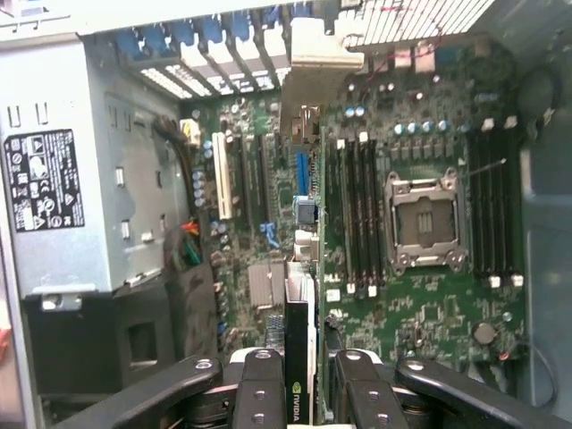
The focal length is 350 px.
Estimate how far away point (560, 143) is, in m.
0.279
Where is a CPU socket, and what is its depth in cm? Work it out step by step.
Location: (422, 207)
Edge pixels: (422, 180), (427, 265)
Size in the image = √((427 − 422)² + (265 − 180)²) = 85 px
Real size ≈ 8.4 cm
Distance from the camera = focal length × real size / size in the image = 350 × 8.4 / 85 = 34.6 cm
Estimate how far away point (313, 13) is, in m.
0.232
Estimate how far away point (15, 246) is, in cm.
23.5
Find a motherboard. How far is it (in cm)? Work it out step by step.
Location: (409, 172)
Edge pixels: (209, 240), (519, 197)
Size in the image = √((519 − 209)² + (240 − 197)²) = 313 px
Real size ≈ 30.8 cm
Distance from the camera = focal length × real size / size in the image = 350 × 30.8 / 313 = 34.4 cm
